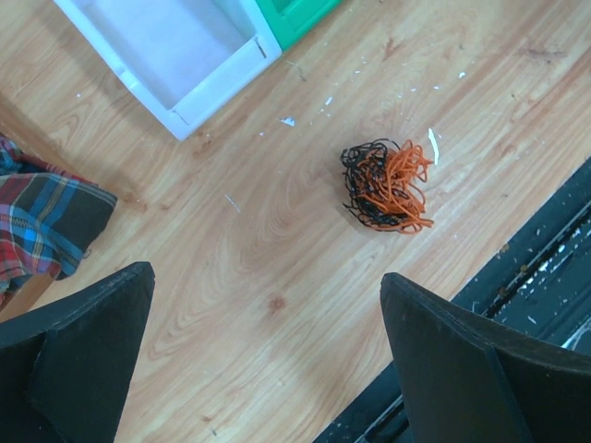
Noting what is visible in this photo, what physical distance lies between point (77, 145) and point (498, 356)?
40.3 centimetres

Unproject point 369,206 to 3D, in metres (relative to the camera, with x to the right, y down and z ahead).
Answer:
(0.062, -0.013, 0.344)

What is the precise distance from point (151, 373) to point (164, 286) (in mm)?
86

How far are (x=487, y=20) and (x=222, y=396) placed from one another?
0.434m

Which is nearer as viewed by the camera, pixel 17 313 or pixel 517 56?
pixel 17 313

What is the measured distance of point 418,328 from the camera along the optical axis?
111mm

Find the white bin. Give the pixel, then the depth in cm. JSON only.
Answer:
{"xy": [164, 46], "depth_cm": 37.6}

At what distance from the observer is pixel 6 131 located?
32.6cm

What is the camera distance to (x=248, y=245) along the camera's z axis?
1.241ft

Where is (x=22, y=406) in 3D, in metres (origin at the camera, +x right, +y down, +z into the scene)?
(-0.050, 0.034, 0.068)

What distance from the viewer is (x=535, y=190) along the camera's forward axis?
1.259ft

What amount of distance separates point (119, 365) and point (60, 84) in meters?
0.363

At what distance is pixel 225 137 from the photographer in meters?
0.378

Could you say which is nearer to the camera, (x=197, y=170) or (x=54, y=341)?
(x=54, y=341)

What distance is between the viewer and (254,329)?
37.8 cm

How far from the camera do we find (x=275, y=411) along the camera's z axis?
37.8 cm

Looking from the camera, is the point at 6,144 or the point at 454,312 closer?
the point at 454,312

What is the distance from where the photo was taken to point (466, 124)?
1.256 feet
